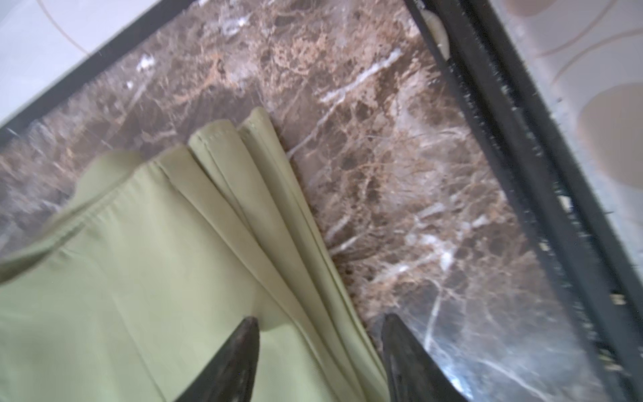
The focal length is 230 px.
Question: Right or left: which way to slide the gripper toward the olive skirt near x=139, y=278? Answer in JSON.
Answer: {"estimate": "left"}

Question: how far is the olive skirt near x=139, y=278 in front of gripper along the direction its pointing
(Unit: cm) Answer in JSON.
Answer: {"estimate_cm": 1.7}

